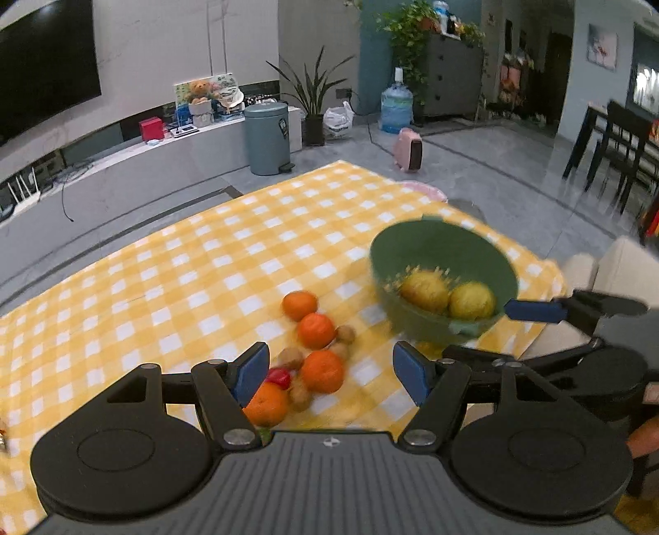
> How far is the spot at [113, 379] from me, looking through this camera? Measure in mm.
307mm
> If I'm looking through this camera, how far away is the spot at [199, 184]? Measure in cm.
166.0cm
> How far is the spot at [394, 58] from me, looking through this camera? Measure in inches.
89.0in
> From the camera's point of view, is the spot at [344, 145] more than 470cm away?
No
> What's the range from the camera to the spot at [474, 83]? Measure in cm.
268.3cm
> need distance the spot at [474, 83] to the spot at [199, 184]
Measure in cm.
306.0cm
